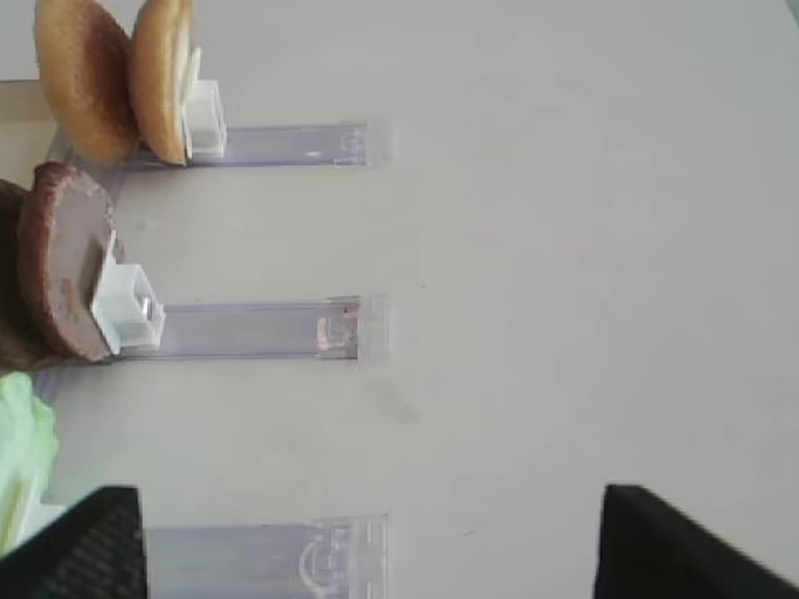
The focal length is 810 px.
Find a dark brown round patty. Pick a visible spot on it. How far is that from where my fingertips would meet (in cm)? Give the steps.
Where the fingertips would meet: pixel (369, 536), depth ~ 12.2 cm
Dark brown round patty: pixel (66, 214), depth ~ 35.1 cm
Forward = object depth - fingertip depth = 35.1 - 12.2 = 22.9 cm
Right of the fingertips ~ -13.1 cm
Down from the fingertips ~ -9.3 cm
Straight-line distance = sqrt(forward**2 + right**2 + down**2) = sqrt(22.9**2 + (-13.1)**2 + (-9.3)**2) = 28.0 cm
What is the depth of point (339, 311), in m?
0.417
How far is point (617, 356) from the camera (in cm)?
39.2
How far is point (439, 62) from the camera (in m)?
0.548
